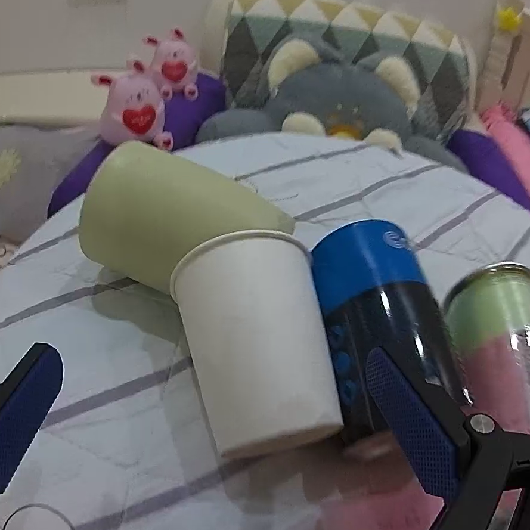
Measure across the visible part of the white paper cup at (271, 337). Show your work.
Physical span: about 5.6 cm
Edge pixels: (191, 355), (323, 327)
Span in the image = sqrt((323 - 191)^2 + (355 - 327)^2) = 135 px
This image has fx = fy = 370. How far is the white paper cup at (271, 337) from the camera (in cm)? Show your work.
Depth = focal length * physical span / span in the image = 370 * 5.6 / 135 = 15.3 cm
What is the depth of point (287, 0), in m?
0.808
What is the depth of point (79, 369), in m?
0.176
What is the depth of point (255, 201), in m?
0.186
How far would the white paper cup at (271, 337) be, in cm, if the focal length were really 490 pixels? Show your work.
Depth = focal length * physical span / span in the image = 490 * 5.6 / 135 = 20.3 cm
